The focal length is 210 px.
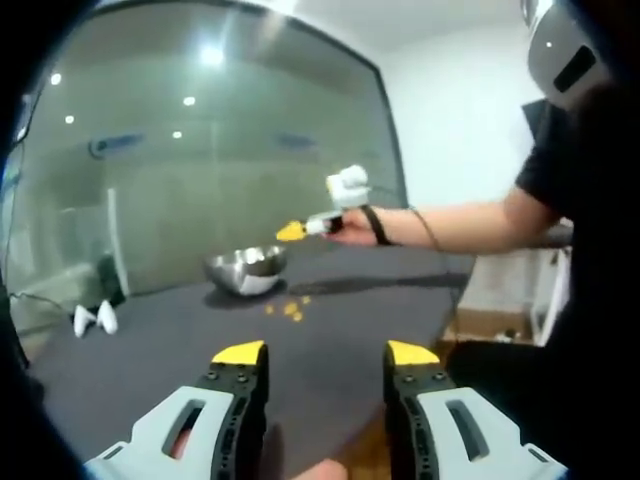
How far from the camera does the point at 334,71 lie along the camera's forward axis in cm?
108.9

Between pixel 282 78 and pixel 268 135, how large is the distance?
0.38 meters

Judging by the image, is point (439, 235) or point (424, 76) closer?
point (439, 235)

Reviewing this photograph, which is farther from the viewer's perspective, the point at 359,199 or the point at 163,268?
the point at 163,268

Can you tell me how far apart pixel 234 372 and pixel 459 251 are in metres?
0.38

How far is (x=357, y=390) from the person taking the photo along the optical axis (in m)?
0.16

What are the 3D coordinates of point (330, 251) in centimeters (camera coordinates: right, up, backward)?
(1.5, -3.4, -86.1)

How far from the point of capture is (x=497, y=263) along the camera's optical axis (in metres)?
1.16

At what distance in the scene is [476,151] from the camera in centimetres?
114.1

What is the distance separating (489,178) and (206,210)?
1.69 metres

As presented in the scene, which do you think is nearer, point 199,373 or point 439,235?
point 199,373

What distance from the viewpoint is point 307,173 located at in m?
0.99

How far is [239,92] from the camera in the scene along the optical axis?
0.70 metres

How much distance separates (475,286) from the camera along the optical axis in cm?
130.0

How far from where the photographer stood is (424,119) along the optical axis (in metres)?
1.34

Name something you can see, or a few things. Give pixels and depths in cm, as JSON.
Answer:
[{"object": "QQ candy", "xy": [291, 311], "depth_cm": 35.4}, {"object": "table", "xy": [330, 330], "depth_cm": 28.2}, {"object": "stainless steel bowl", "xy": [246, 270], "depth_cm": 38.1}]

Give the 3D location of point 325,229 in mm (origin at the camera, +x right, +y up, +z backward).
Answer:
(-2, 25, -389)

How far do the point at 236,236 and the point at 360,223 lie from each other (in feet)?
1.84
